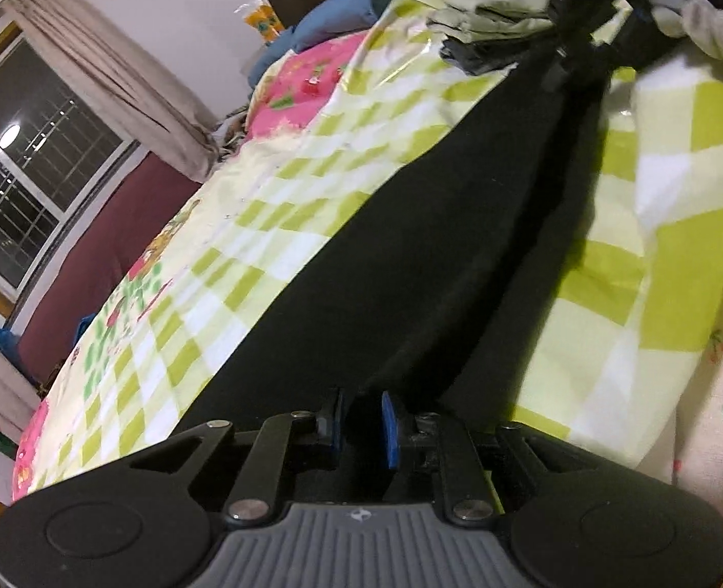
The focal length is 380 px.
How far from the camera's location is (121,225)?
1716 mm

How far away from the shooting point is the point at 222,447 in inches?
3.24

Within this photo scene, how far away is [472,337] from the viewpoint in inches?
6.45

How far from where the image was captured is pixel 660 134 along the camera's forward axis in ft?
0.48

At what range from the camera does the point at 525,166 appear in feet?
0.66

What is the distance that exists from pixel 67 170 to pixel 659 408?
2.56 m

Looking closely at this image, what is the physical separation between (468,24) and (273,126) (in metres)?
0.58

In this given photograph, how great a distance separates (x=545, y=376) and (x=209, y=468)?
0.13 metres

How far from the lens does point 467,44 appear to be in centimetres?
37.3

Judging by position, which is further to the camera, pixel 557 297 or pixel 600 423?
pixel 557 297

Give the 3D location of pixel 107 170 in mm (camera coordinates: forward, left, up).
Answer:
(1743, 1440, 714)

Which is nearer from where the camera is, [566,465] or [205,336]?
[566,465]

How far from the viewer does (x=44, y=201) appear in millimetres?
1638

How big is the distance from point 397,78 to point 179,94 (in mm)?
1818

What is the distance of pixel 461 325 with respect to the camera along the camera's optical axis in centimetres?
16.4

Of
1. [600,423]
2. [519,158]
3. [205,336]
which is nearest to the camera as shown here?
[600,423]

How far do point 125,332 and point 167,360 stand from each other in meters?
0.30

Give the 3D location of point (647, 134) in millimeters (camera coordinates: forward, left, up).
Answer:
(156, -161, 91)

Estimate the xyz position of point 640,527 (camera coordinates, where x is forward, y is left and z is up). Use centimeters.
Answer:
(4.3, -4.9, -4.0)

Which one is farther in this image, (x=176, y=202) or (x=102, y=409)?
(x=176, y=202)

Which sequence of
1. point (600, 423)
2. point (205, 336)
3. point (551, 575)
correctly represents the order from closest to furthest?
point (551, 575) → point (600, 423) → point (205, 336)

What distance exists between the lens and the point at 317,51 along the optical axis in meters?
0.78

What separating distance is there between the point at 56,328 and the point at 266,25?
184.7cm
